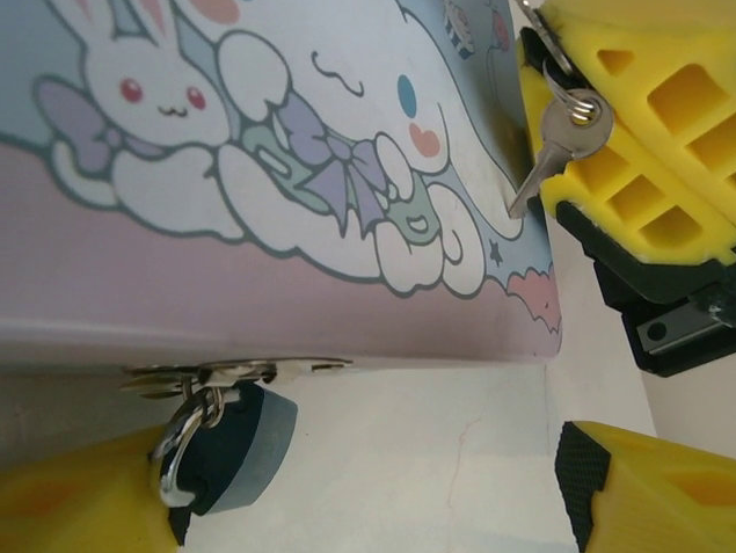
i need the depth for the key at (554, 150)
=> 99 mm
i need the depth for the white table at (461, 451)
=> 204 mm
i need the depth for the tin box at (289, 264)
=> 53 mm
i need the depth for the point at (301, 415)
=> 141 mm
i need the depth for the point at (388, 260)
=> 67 mm
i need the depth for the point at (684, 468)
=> 69 mm
